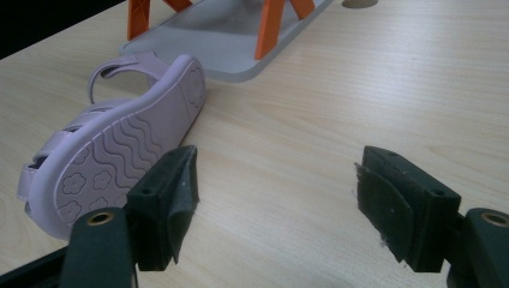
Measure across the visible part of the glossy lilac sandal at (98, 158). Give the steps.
Physical span ≈ 13.8 cm
Edge pixels: (45, 231), (167, 66)
Apparent span = √((167 - 45)² + (231 - 66)²) = 205 px
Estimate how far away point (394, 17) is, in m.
0.319
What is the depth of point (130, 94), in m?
0.302
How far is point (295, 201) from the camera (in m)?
0.169
